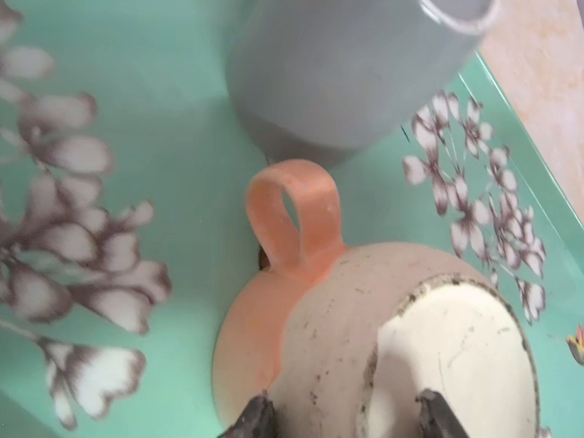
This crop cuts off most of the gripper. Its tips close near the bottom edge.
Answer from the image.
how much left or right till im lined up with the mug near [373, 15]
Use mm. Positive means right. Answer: +10
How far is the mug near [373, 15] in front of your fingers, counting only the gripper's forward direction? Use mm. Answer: 62
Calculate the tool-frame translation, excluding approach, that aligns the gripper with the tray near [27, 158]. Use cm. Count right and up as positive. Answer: (-11.2, +4.1)
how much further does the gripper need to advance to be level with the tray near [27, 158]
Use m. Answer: 0.068
